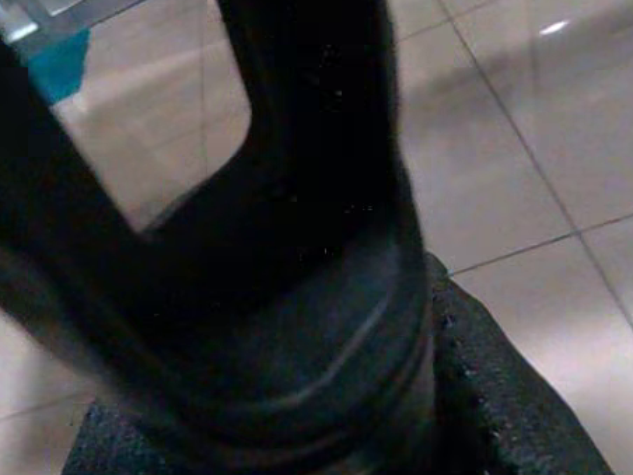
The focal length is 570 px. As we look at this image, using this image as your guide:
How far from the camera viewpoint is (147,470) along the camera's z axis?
0.062m

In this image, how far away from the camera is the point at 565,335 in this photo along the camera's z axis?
0.675 meters

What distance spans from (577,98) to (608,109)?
0.157 ft

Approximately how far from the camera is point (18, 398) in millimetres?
955

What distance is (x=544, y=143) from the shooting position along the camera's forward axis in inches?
32.25

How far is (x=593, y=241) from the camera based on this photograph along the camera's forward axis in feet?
2.363

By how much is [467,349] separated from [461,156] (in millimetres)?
835

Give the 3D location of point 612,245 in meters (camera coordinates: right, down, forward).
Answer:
(0.365, 0.010, 0.709)

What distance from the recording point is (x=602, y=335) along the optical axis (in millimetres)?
659

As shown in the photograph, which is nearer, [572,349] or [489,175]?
[572,349]

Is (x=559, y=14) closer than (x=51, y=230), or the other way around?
(x=51, y=230)

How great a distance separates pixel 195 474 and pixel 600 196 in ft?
2.593

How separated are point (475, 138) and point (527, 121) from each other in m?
0.078

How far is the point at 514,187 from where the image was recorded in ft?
2.634

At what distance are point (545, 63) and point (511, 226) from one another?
0.300 metres

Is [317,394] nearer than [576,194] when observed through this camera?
Yes

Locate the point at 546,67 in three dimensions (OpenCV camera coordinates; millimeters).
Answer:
(361, -266, 887)

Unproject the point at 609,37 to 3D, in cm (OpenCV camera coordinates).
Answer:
(45.0, -30.8, 86.8)

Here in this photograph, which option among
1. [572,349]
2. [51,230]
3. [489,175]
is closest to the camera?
[51,230]

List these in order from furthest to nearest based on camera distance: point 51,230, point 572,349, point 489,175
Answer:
point 489,175, point 572,349, point 51,230

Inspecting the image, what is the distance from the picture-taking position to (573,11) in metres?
0.924

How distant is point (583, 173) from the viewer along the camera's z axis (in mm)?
774

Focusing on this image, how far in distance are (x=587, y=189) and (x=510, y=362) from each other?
0.775 m
